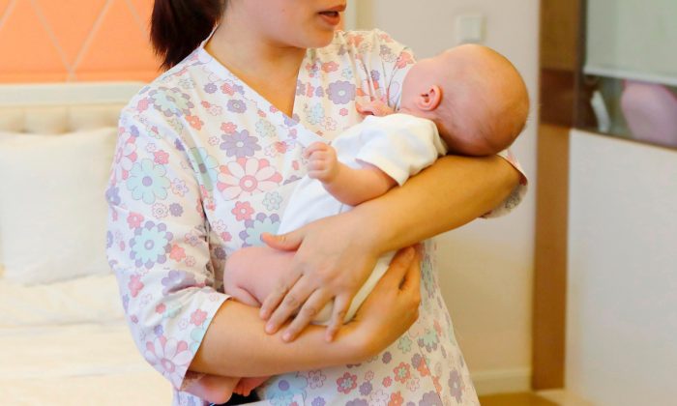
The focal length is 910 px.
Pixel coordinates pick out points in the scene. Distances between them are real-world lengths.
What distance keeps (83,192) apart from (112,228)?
67.5 inches

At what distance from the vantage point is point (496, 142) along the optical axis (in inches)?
47.0

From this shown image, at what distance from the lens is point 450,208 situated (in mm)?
1142

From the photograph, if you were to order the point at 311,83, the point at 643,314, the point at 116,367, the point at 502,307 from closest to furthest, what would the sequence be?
1. the point at 311,83
2. the point at 116,367
3. the point at 643,314
4. the point at 502,307

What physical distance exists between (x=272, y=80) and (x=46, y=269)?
1.70 metres

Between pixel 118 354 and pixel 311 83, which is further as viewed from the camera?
pixel 118 354

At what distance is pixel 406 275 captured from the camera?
1.11 meters

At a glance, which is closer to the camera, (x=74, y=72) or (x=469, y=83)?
(x=469, y=83)

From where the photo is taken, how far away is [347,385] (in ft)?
3.68

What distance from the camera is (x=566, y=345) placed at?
3275 mm

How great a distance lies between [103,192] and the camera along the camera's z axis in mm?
2791

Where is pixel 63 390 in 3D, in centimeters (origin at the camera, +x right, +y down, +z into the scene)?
(-66, 45, 219)

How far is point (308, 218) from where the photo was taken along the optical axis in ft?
3.64

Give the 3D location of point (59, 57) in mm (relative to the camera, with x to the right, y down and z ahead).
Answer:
(-948, -495, 3092)

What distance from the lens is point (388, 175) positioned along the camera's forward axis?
3.64ft

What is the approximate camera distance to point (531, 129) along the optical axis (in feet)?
10.6

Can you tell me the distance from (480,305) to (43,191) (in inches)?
62.4

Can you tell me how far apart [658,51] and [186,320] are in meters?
2.13

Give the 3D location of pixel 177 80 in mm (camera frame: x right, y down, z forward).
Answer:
(-215, -163, 1216)

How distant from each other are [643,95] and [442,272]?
0.94 m

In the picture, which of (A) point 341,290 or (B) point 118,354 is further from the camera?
(B) point 118,354

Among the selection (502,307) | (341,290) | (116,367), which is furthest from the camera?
(502,307)

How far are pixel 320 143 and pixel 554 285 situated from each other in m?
2.39
